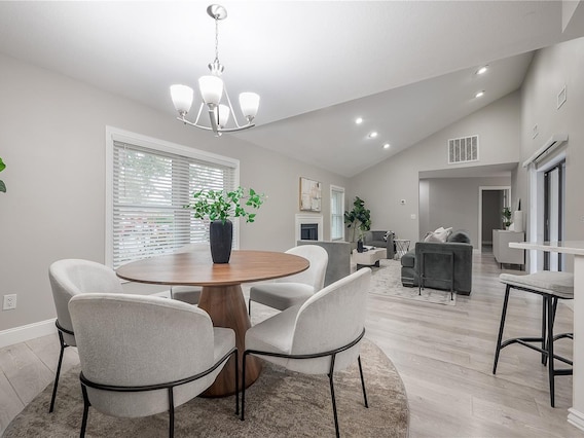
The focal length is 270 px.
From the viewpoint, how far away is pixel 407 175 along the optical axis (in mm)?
7569

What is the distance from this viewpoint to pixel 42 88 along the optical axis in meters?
2.31

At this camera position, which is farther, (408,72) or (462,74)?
(462,74)

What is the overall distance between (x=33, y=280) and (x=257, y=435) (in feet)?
7.62

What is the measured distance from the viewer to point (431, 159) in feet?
23.6

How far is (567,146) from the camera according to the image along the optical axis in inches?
132

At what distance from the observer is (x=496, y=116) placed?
6367mm

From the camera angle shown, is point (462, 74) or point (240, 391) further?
point (462, 74)

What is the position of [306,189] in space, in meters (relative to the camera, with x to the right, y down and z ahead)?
(0.33, -0.67, 6.12)

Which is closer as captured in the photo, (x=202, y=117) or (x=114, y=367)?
(x=114, y=367)

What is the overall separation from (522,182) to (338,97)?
511 cm

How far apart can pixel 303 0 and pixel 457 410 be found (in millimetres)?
2643

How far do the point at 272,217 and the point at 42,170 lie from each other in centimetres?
334

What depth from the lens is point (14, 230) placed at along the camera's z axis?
7.06ft

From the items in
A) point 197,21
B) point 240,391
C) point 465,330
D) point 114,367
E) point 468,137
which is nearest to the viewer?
point 114,367

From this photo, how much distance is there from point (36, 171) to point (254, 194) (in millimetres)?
2005

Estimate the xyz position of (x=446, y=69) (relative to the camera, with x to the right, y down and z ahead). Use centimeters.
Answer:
(142, -137, 249)

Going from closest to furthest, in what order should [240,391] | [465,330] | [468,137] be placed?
[240,391] → [465,330] → [468,137]

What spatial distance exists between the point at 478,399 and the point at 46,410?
240 centimetres

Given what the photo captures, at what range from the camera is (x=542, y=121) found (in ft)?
14.4

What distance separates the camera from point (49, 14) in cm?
180

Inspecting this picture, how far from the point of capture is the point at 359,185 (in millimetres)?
8363

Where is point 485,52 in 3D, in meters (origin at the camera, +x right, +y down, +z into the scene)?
(1.61, -1.38, 2.26)
